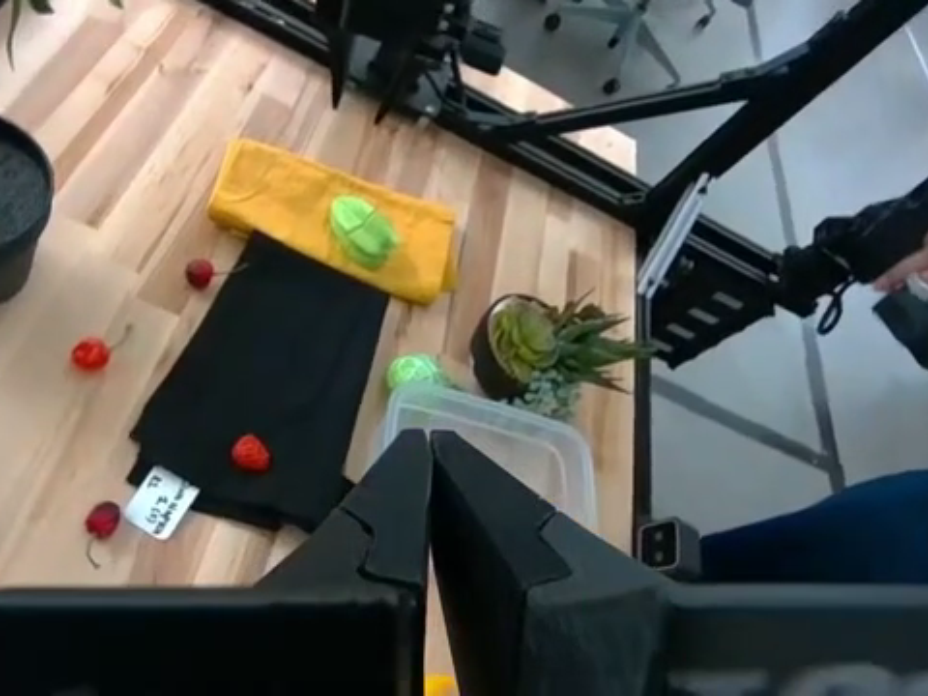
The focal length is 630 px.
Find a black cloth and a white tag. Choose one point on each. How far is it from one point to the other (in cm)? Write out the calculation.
Black cloth: at (267, 377), depth ≈ 50.5 cm
White tag: at (159, 503), depth ≈ 43.5 cm
Offset in the image plane ≈ 10.6 cm
Depth offset = 50.5 − 43.5 = 7.0 cm
Total distance = √(offset in the image plane² + depth offset²) = √(10.6² + 7.0²) = 12.7 cm
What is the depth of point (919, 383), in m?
2.561
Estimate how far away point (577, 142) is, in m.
0.840
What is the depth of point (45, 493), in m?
0.413
